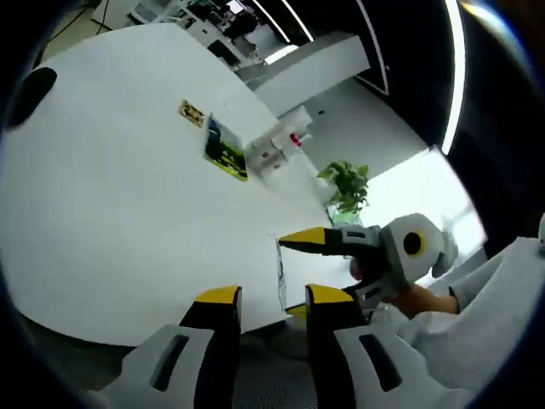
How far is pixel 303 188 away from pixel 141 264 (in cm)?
75.0

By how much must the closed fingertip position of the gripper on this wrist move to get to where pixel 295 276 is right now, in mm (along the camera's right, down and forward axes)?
(47, 107, 251)

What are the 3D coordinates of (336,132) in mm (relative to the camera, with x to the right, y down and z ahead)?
(1063, -1256, 2838)

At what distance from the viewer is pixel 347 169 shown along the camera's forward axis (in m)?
1.095

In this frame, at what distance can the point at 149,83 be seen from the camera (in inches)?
8.61

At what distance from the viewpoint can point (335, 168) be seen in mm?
1146

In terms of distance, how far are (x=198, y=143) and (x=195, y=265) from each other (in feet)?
0.706

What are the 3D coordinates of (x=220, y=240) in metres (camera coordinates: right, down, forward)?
(-0.076, 0.050, 0.240)

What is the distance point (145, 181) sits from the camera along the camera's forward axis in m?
0.169

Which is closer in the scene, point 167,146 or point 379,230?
point 379,230

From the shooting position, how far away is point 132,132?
0.168 metres

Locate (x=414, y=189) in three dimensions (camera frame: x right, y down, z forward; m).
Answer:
(1.919, -0.211, 1.953)

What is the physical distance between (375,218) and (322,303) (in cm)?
246.9

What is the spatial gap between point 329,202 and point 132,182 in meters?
1.085

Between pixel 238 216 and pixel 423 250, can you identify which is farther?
pixel 238 216

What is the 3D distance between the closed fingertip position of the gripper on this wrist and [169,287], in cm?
10.9

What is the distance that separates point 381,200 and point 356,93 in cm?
231.5

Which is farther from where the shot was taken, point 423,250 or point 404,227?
point 404,227

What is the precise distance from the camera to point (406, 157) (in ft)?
6.984

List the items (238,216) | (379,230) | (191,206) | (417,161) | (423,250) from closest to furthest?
(423,250), (379,230), (191,206), (238,216), (417,161)

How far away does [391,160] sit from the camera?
2248 millimetres

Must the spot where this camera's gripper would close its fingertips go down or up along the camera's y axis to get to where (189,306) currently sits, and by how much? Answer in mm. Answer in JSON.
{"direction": "down", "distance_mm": 54}

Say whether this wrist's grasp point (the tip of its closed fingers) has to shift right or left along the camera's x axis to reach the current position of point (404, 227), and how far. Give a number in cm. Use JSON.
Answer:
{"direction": "right", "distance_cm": 13.7}

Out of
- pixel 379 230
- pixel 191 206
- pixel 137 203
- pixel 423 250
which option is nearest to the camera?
pixel 423 250

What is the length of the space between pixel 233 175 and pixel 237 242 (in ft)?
0.468

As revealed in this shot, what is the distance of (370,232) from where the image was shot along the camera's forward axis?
0.634ft

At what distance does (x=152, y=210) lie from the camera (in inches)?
6.47
